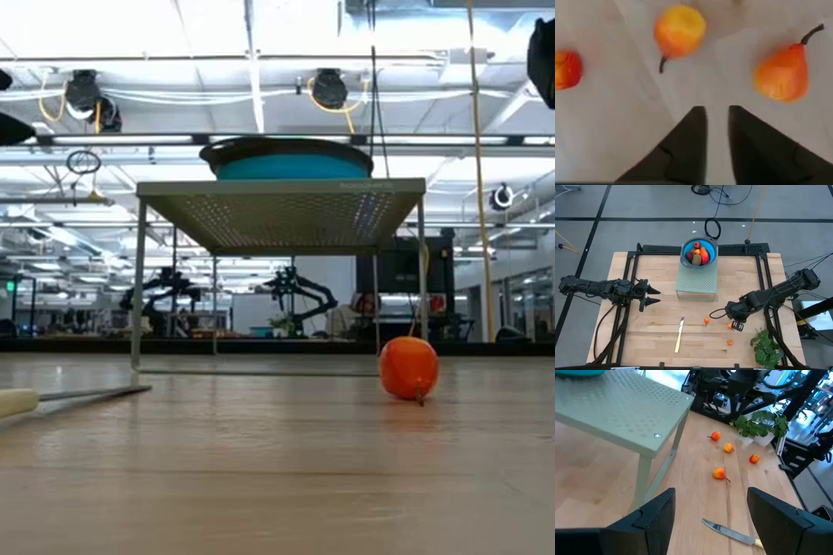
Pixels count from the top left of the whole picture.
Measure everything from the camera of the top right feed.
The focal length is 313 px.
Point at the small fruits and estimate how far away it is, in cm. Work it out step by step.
Position in the image: (558, 69)
Edge pixels: (557, 50), (557, 89)
Apparent size = 89 - 50 = 39 px
Physical size: about 2.6 cm
Distance = focal length * physical size / apparent size = 313 * 2.6 / 39 = 20.9 cm
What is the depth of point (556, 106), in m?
0.248
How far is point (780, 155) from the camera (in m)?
0.068
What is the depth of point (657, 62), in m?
0.216
